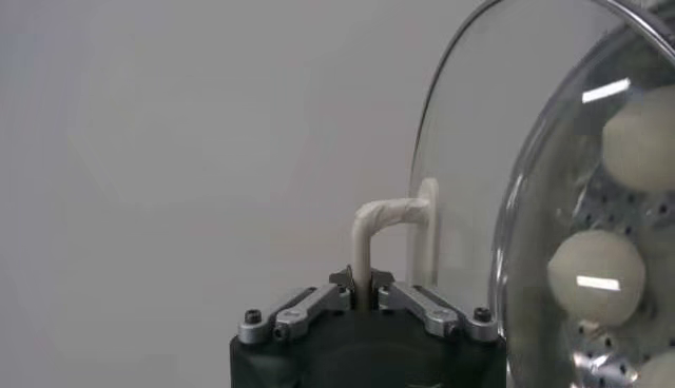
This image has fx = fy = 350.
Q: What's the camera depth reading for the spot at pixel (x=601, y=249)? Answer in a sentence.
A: Seen from the camera, the spot at pixel (x=601, y=249) lies at a depth of 266 mm.
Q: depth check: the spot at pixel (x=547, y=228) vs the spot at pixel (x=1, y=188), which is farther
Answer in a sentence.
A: Ranking the spot at pixel (x=547, y=228) and the spot at pixel (x=1, y=188) by depth, the farther comes out as the spot at pixel (x=1, y=188).
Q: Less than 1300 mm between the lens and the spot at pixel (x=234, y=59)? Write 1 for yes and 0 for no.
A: 1
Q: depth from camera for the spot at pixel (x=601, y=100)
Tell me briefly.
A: The depth of the spot at pixel (x=601, y=100) is 289 mm.
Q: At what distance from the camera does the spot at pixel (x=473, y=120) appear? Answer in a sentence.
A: Along the camera's viewing axis, the spot at pixel (x=473, y=120) is 560 mm out.
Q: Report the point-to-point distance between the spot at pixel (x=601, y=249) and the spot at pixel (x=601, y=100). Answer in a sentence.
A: The segment joining the spot at pixel (x=601, y=249) and the spot at pixel (x=601, y=100) has a length of 125 mm.
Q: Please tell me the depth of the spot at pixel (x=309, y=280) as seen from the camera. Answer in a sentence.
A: From the viewpoint of this photo, the spot at pixel (x=309, y=280) is 533 mm away.
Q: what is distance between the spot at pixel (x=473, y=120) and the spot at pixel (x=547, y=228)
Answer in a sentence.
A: The real-world distance between the spot at pixel (x=473, y=120) and the spot at pixel (x=547, y=228) is approximately 257 mm.
